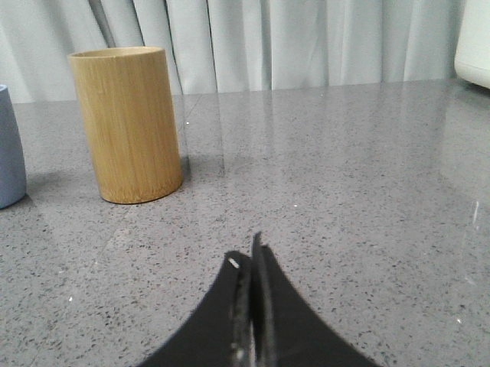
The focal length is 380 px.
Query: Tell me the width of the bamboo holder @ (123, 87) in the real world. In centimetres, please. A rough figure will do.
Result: 8
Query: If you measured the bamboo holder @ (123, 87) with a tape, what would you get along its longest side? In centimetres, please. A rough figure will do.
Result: 15
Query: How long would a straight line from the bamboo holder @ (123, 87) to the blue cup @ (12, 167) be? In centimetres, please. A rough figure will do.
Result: 14
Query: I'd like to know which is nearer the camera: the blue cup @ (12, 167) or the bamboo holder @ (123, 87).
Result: bamboo holder
